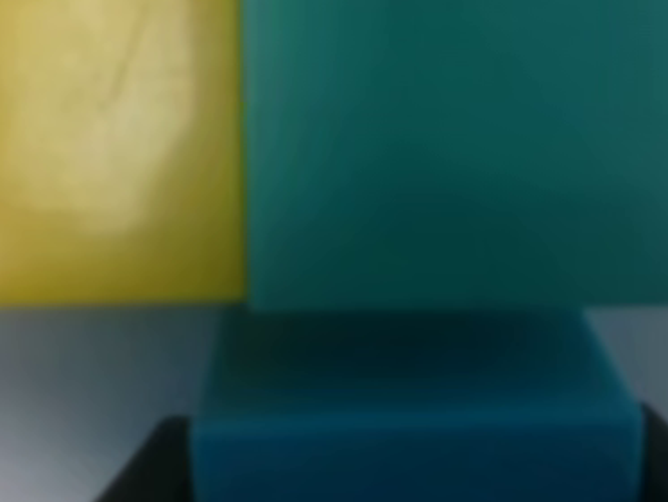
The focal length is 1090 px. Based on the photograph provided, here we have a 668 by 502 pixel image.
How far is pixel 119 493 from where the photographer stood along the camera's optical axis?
107 mm

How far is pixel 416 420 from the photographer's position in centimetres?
10.0

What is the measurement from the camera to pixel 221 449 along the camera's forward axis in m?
0.10

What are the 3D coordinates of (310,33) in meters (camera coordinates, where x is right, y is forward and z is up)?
(-0.002, 0.082, 0.017)

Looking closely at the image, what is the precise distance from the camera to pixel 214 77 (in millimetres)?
84

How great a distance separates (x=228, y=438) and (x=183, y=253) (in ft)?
0.07

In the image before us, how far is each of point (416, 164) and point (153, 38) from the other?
2.2 cm

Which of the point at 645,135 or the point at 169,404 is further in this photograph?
the point at 169,404

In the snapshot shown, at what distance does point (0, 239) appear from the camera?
0.284 ft

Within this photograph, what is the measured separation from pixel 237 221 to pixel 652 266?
0.111ft

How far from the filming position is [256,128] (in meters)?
0.08

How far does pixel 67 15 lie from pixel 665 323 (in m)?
0.09

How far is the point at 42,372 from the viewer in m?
0.14

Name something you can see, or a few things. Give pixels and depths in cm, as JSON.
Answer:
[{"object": "matte yellow cube", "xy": [8, 54], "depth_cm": 8.3}, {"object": "matte teal-green cube", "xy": [489, 63], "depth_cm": 8.3}, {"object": "matte sky-blue cube", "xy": [414, 467], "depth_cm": 10.1}]

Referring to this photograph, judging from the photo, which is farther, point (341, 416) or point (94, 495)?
point (94, 495)

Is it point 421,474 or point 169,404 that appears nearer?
point 421,474

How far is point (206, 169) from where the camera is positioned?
86mm

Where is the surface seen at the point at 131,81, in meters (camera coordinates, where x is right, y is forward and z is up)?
(-0.016, 0.084, 0.013)
